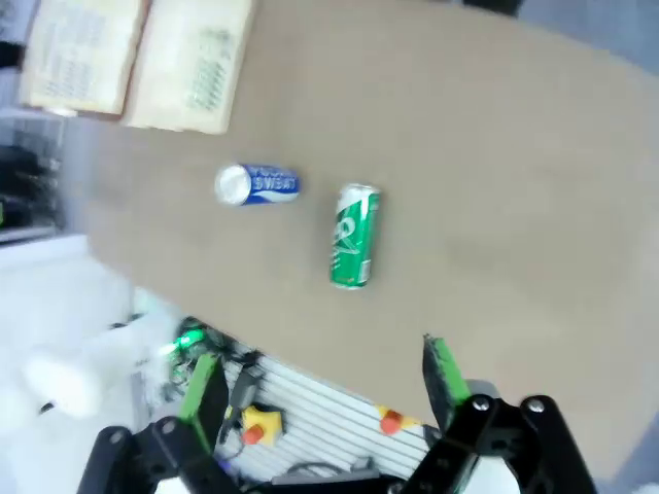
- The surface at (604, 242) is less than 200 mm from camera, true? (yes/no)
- no
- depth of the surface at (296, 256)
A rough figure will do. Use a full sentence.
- The distance between the lens and the surface at (296, 256) is 558 mm.
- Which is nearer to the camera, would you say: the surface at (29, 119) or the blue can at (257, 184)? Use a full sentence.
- Of the two, the surface at (29, 119) and the blue can at (257, 184), the one nearest the camera is the blue can at (257, 184).
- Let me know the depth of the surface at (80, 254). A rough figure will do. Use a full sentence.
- As far as I can tell, the surface at (80, 254) is 1501 mm from the camera.
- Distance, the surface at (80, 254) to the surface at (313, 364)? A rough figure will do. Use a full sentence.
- The 3D distance between the surface at (80, 254) and the surface at (313, 364) comes to 1488 mm.
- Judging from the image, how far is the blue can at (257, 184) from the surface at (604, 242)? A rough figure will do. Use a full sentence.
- The segment joining the blue can at (257, 184) and the surface at (604, 242) has a length of 444 mm.
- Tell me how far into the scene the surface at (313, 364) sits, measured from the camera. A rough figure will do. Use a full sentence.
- The distance from the camera to the surface at (313, 364) is 582 mm.
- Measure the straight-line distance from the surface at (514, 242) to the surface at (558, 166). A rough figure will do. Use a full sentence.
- From the surface at (514, 242) to the surface at (558, 166) it is 115 mm.
